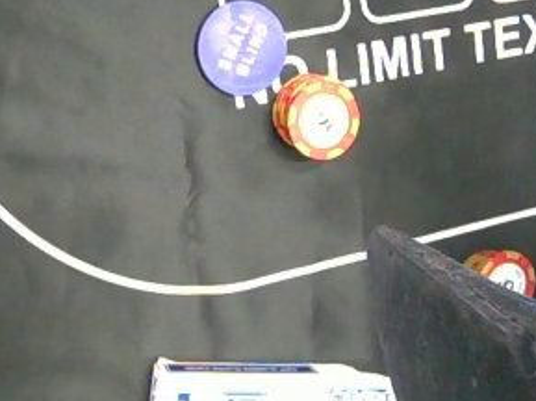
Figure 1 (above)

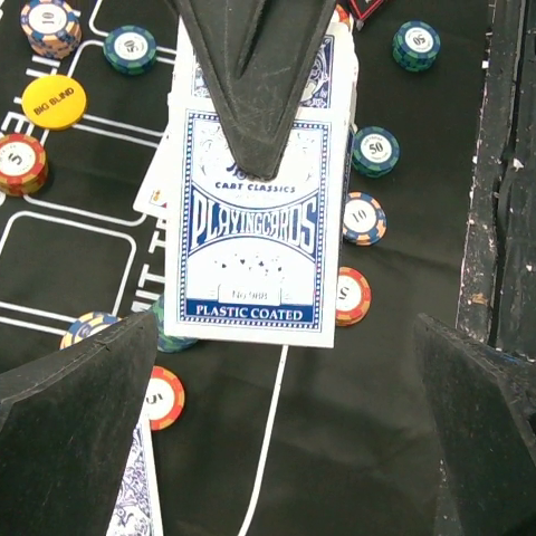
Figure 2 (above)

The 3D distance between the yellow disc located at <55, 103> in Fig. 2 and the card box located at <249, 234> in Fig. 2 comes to 27.5 centimetres.
